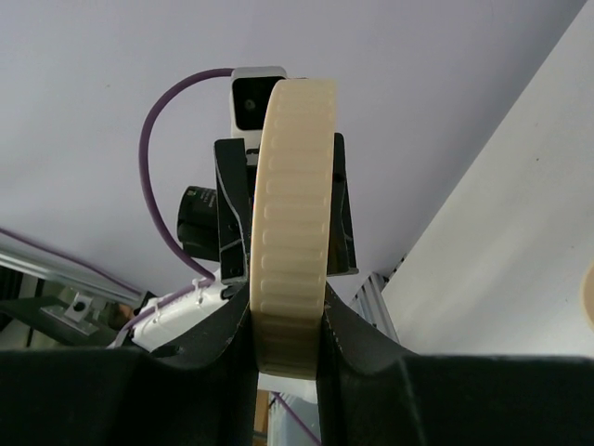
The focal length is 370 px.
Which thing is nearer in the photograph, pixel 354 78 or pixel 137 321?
pixel 137 321

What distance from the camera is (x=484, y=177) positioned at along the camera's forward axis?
60.5cm

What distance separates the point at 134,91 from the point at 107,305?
0.502m

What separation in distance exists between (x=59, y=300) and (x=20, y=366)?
994 mm

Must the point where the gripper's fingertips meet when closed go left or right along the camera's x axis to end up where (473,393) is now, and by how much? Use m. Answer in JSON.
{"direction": "right", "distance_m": 0.019}

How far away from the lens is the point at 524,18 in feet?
1.951

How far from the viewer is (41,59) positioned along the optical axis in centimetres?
60.6

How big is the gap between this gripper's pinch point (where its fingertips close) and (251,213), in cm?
6.6

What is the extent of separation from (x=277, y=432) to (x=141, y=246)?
1.818ft

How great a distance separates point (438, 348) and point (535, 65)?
513 millimetres

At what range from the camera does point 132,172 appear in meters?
0.708

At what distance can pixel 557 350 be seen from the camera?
1.263ft

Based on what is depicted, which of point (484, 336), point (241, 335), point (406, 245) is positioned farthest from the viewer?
point (406, 245)

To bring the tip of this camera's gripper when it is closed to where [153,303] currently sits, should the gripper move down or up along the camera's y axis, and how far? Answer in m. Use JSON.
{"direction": "down", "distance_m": 0.083}

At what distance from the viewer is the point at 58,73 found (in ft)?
2.025

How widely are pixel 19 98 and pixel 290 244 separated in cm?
76.5

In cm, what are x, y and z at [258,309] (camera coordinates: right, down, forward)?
(-1.1, 2.3, 10.1)

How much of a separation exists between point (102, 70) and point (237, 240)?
1.804ft

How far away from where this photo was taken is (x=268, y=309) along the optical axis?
10.0 cm

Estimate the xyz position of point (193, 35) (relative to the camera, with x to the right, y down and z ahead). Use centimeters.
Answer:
(-17.0, -31.4, 59.5)

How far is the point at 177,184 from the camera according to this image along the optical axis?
2.357ft

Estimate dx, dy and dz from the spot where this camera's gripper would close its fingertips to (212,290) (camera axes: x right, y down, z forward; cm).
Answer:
(-9.6, 5.5, 27.7)

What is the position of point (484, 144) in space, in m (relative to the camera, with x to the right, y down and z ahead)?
(0.362, -0.157, 0.695)

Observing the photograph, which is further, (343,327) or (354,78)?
(354,78)

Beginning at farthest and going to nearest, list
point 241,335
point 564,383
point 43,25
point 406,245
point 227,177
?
1. point 406,245
2. point 43,25
3. point 227,177
4. point 241,335
5. point 564,383

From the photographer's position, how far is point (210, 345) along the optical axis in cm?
7.6

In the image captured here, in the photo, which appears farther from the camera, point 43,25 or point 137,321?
point 43,25
